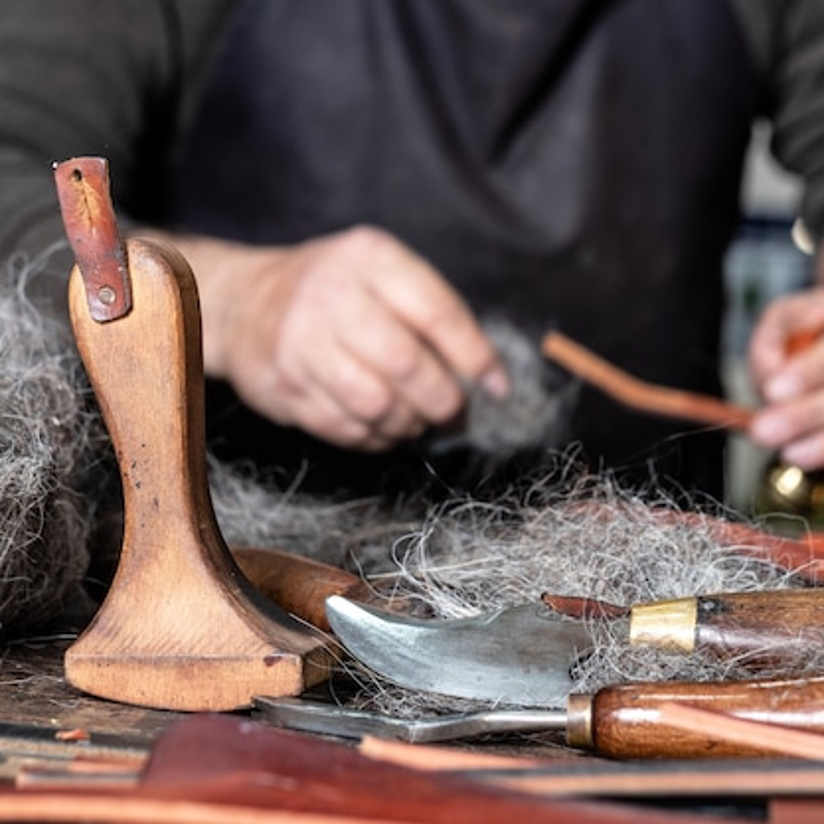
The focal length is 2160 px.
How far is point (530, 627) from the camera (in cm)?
64.3
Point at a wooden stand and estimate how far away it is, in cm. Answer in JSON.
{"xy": [164, 491], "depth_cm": 65.8}
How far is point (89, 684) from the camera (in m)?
0.652
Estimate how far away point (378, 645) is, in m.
0.641
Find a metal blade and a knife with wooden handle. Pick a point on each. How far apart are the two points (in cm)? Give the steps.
Metal blade: pixel (402, 724), depth ≈ 61.1 cm
Knife with wooden handle: pixel (753, 698), depth ≈ 59.9 cm
Gap in the image plane ≈ 9.8 cm
Depth gap = 61.1 − 59.9 = 1.2 cm
Straight-line distance = √(gap in the image plane² + depth gap²) = √(9.8² + 1.2²) = 9.9 cm
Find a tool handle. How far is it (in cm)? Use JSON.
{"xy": [815, 627], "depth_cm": 63.3}
